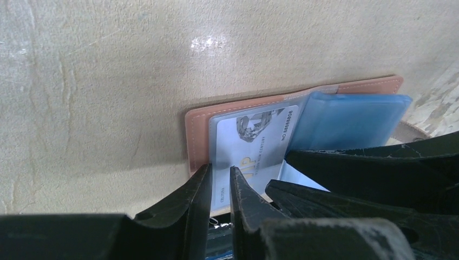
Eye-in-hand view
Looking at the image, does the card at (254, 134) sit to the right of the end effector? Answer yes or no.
yes
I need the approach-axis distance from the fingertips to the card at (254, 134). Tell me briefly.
About 0.6 in.
